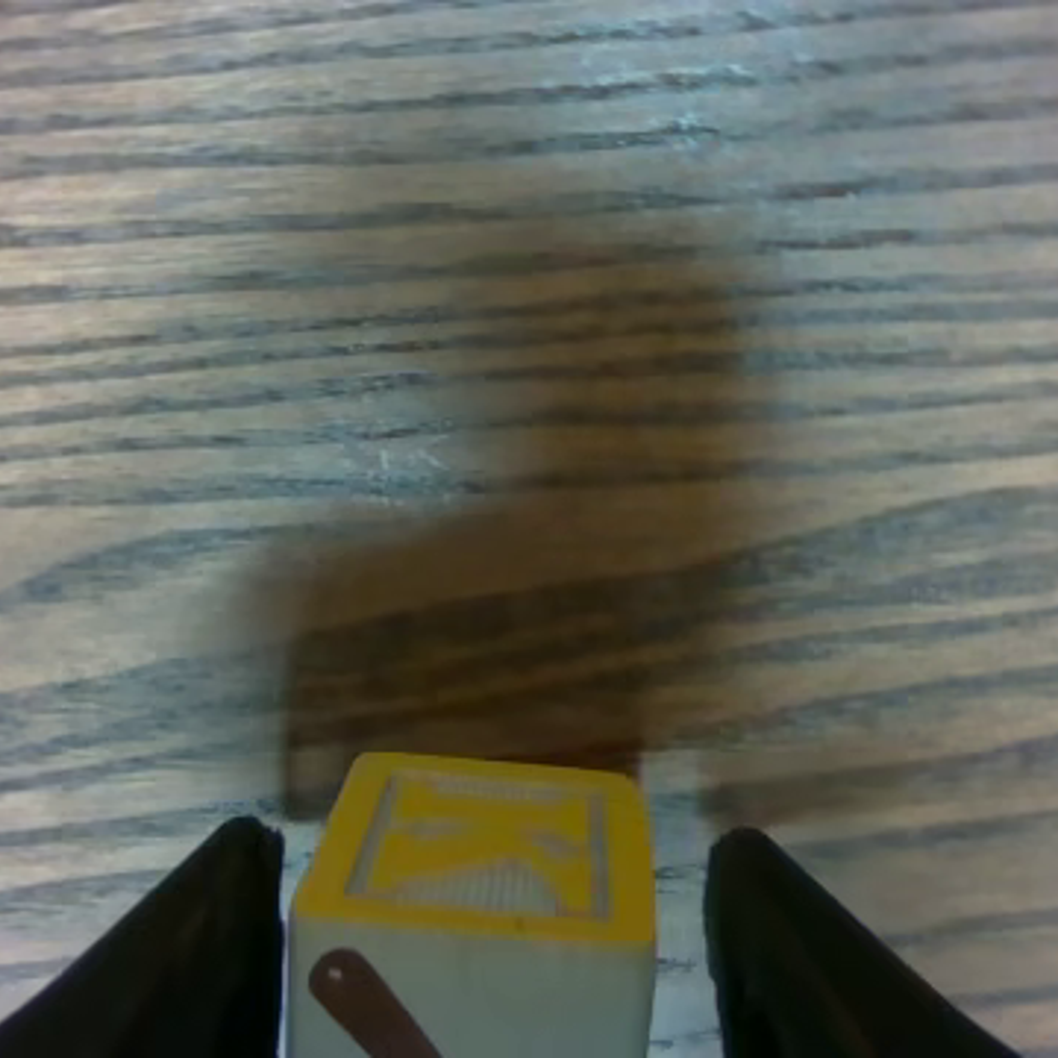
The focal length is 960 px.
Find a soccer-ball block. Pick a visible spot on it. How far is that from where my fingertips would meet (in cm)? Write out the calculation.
Where the fingertips would meet: pixel (521, 875), depth: about 9.5 cm
Soccer-ball block: pixel (477, 894), depth: about 8.0 cm
Ahead = object depth - fingertip depth = 8.0 - 9.5 = -1.5 cm
Right of the fingertips: about -0.4 cm
Down from the fingertips: about -0.4 cm
Distance = sqrt(ahead^2 + right^2 + down^2) = sqrt((-1.5)^2 + (-0.4)^2 + (-0.4)^2) = 1.6 cm
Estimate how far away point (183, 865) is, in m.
0.082
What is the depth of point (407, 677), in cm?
10.3
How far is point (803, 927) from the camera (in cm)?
7.1
